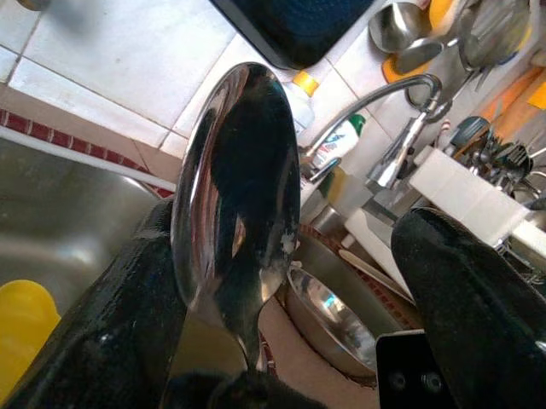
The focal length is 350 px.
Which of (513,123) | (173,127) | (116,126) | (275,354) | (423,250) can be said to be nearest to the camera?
(423,250)

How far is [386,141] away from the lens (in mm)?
797

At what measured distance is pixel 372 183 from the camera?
0.547 meters

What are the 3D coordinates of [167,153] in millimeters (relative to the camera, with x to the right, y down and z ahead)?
(-162, -76, 508)

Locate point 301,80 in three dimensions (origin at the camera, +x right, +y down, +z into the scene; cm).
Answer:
(3.8, -18.9, 51.8)

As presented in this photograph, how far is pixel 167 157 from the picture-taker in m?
0.499

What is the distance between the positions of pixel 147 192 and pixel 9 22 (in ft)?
0.677

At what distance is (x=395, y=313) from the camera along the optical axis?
2.276 ft

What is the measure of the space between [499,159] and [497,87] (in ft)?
1.173

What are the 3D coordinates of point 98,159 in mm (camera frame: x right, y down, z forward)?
(-189, -48, 361)

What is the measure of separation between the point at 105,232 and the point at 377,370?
352mm

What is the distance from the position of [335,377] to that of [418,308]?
313 millimetres

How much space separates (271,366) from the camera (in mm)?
292

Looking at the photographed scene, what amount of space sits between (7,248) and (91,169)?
4.77 inches

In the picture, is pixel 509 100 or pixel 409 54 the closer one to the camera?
pixel 409 54

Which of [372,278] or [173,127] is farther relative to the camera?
[372,278]

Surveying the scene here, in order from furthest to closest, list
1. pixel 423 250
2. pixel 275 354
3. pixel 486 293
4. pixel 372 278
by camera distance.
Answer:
pixel 372 278, pixel 275 354, pixel 423 250, pixel 486 293

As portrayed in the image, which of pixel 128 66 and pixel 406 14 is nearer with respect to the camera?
pixel 128 66

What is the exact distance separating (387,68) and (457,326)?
0.660m

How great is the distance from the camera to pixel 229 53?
1.558 ft

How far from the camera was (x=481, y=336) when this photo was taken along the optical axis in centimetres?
6.5

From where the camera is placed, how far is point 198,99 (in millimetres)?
492

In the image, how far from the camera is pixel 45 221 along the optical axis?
37.5 cm
